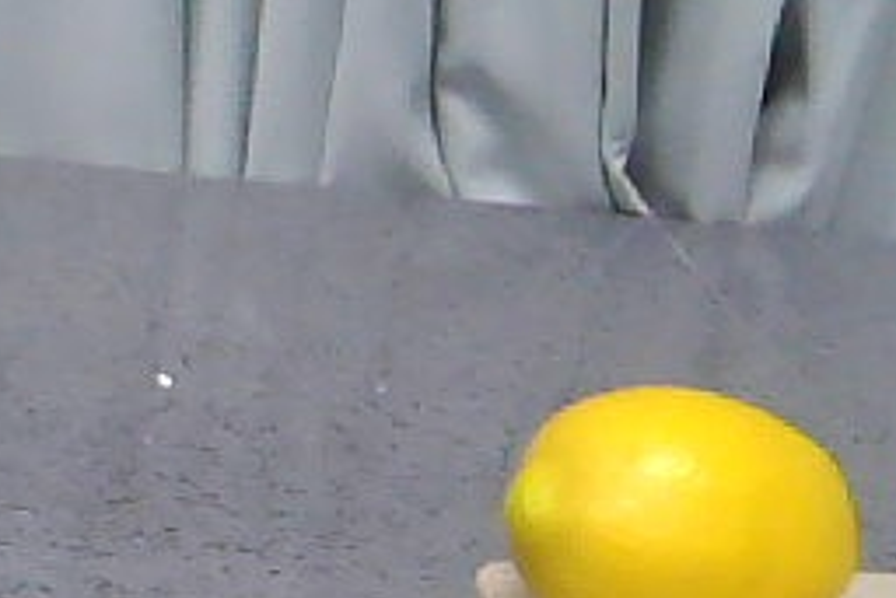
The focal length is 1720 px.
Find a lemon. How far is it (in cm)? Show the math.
Location: (680, 526)
Edges: (509, 528), (859, 528)
Apparent span = 859 - 509 = 350 px
True span ≈ 7.9 cm
Depth = focal length × true span / apparent span = 1720 × 7.9 / 350 = 38.8 cm
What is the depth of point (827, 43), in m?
0.738
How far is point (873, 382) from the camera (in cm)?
63.1
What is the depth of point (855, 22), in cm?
73.1
